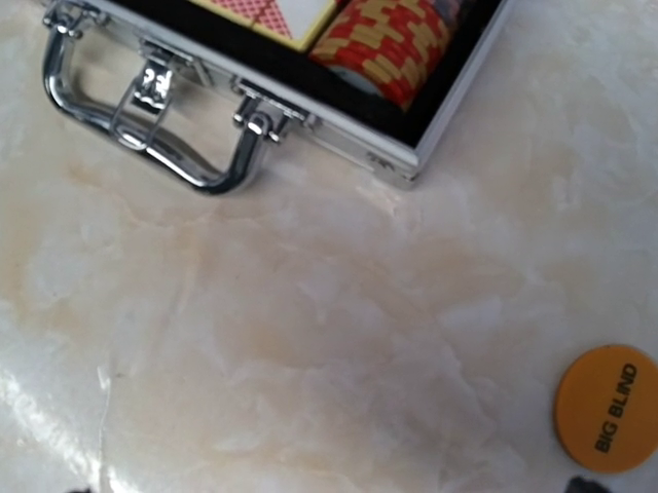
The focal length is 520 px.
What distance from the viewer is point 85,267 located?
7.63 inches

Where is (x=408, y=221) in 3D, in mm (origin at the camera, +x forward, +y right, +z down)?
(196, 32, -10)

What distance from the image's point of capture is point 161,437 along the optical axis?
18.1 centimetres

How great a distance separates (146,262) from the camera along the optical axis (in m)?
0.194

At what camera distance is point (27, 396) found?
0.184 metres

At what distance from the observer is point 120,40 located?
206 millimetres

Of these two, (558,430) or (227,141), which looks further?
(227,141)

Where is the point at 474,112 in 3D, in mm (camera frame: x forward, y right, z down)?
(204, 61, -55)

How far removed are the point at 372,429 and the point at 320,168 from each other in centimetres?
9.9

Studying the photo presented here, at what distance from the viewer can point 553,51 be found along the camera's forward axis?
0.210 m

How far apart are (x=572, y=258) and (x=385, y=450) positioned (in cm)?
10.2

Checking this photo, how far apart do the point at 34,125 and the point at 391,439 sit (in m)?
0.194

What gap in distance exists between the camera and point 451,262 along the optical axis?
0.193 metres

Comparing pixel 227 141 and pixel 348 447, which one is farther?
pixel 227 141

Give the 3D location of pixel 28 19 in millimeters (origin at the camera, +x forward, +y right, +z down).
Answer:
(217, -140, -108)

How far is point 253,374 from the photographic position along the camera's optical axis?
186 millimetres

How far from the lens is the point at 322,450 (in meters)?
0.180

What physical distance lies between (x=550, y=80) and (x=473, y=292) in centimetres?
9.8

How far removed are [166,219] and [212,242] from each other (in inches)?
0.82

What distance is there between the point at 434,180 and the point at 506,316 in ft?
0.192

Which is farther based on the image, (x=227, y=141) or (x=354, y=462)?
(x=227, y=141)
